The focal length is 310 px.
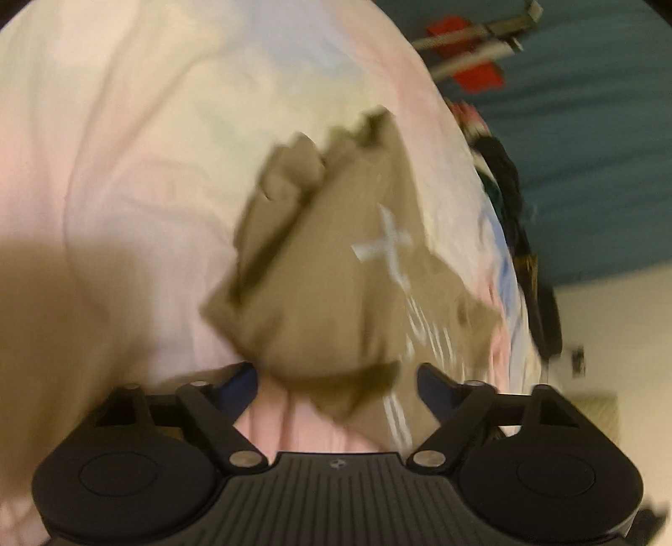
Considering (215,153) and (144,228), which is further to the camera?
(215,153)

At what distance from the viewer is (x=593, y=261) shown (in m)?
1.703

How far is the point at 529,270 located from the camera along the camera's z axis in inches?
67.18

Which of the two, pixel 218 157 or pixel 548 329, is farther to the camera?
pixel 548 329

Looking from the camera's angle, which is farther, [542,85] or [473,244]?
[542,85]

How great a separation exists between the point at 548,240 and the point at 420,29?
1.585 metres

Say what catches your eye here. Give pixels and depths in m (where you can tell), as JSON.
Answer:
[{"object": "tan garment", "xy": [327, 269]}, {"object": "pastel bedsheet", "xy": [126, 168], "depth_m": 0.125}]

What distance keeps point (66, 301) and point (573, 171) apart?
2.181 metres

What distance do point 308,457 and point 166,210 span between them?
13.8 cm

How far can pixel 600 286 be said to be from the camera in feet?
5.514

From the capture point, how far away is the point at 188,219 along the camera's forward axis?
5.92 inches

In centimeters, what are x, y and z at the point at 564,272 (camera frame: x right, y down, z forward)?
(169.9, -11.9, 188.4)

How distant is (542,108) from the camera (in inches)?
50.52

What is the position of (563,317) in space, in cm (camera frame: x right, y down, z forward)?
(159.8, 20.3, 177.7)

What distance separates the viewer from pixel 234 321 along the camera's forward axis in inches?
5.90

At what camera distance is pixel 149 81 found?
0.135 meters

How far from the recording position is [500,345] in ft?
1.897
